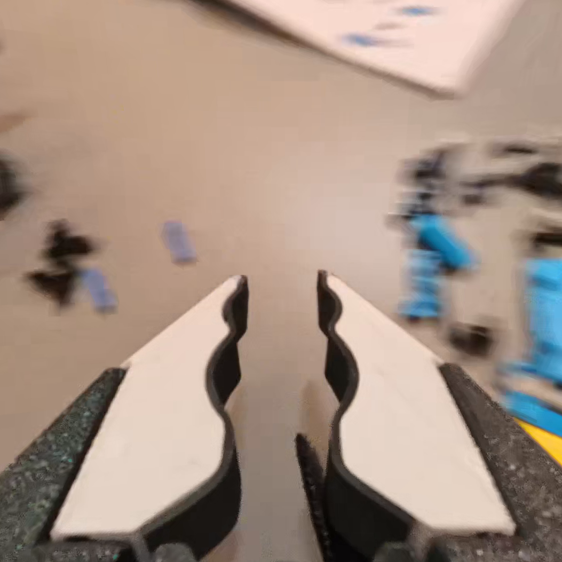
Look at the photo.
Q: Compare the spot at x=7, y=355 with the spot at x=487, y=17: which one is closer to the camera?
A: the spot at x=7, y=355
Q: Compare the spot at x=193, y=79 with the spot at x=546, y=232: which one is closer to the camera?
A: the spot at x=546, y=232
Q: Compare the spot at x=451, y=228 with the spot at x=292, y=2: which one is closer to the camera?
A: the spot at x=451, y=228
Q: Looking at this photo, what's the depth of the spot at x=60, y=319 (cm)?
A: roughly 21.4 cm
